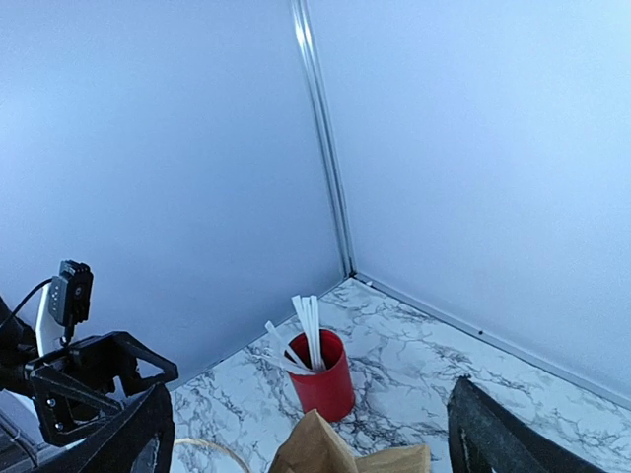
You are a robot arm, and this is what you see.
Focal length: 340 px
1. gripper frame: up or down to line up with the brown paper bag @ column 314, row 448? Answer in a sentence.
For pointing at the brown paper bag @ column 314, row 448, the required vertical shift in the end effector's frame is down.
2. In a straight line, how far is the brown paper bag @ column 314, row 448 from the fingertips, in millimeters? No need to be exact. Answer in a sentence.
The distance separating the brown paper bag from the fingertips is 229 millimetres.
